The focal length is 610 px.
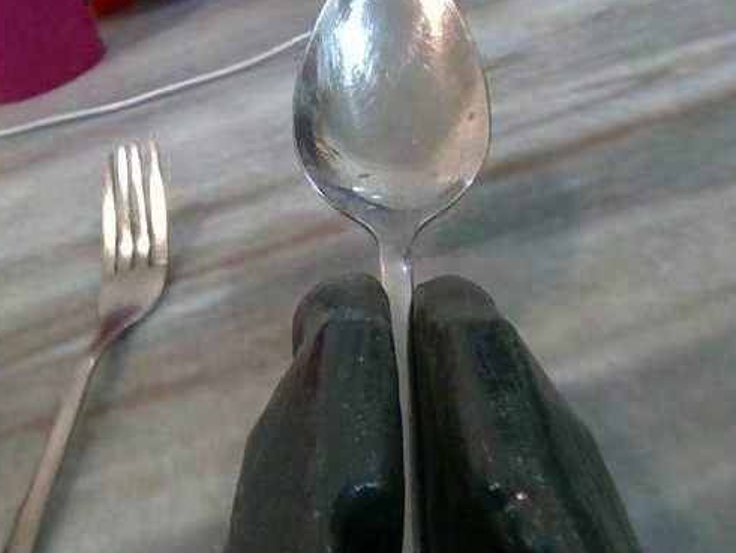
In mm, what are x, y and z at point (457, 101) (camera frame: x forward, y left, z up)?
(125, -18, 36)

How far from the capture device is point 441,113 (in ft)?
0.41

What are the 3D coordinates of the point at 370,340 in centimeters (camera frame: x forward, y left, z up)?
(7.6, 0.0, -0.8)

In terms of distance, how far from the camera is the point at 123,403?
146mm

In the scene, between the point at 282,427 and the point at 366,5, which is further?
the point at 366,5

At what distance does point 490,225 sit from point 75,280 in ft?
0.43

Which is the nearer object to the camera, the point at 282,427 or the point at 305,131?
the point at 282,427

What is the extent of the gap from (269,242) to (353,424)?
12.4cm

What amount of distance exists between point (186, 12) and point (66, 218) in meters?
0.23

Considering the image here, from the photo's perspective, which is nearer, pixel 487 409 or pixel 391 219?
pixel 487 409

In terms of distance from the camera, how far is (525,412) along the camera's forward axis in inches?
2.59

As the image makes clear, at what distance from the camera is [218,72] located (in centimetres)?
29.8

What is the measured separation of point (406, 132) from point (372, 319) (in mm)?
55

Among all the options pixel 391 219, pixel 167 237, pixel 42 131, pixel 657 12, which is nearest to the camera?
pixel 391 219

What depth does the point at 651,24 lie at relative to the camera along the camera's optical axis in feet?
0.74

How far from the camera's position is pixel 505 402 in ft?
0.22

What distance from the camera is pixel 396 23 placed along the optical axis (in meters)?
0.13

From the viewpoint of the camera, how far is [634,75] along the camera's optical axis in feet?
0.66

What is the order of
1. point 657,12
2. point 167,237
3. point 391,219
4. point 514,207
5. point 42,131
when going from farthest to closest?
point 42,131 > point 657,12 > point 167,237 > point 514,207 > point 391,219

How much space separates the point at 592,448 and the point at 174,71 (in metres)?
0.31

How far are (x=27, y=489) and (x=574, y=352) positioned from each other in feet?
0.41

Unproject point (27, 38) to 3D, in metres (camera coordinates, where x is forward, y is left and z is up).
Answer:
(0.339, 0.196, 0.138)

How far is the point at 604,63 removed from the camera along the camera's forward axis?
213 mm
